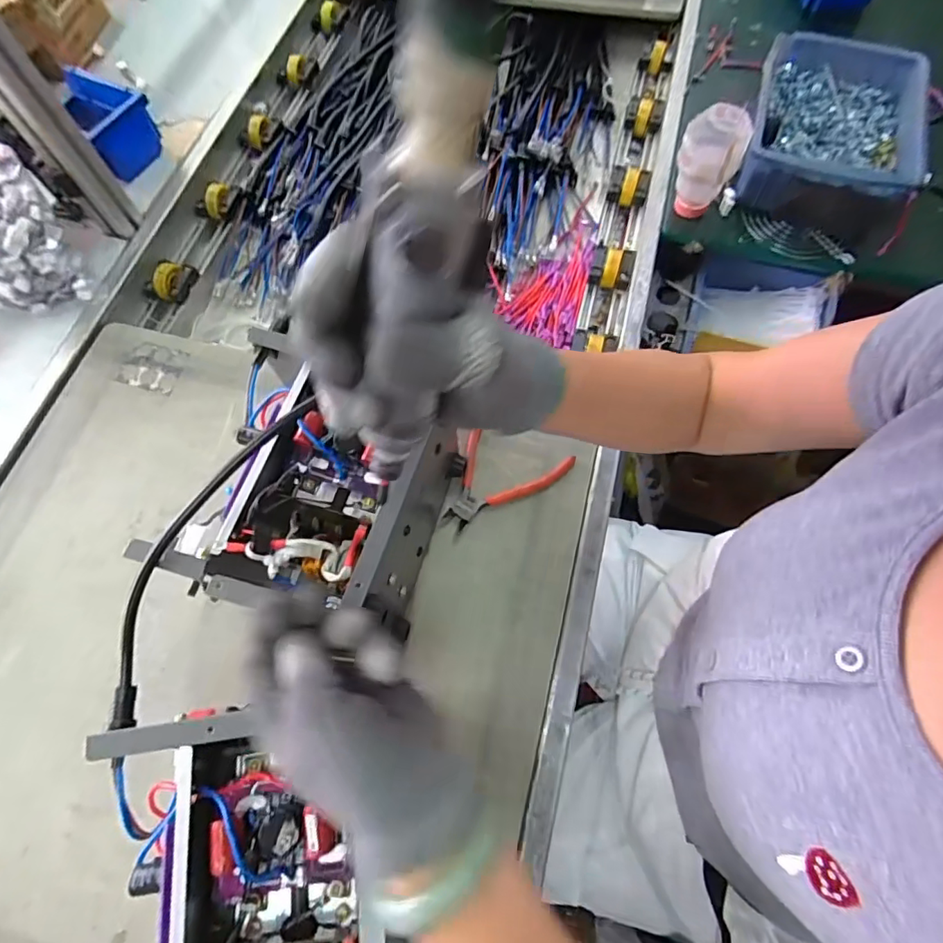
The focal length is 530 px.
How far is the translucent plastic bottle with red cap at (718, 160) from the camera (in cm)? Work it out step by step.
Opposite edges: (730, 103), (684, 218)
True size: about 14.6 cm
Size in the image = sqrt((730 - 684)^2 + (218 - 103)^2) = 124 px
Distance from the camera = focal length * true size / size in the image = 530 * 14.6 / 124 = 62.4 cm
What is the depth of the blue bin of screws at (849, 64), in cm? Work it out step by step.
Opposite edges: (739, 171), (927, 171)
True size: about 23.2 cm
Size in the image = 927 - 739 = 188 px
Distance from the camera = focal length * true size / size in the image = 530 * 23.2 / 188 = 65.4 cm
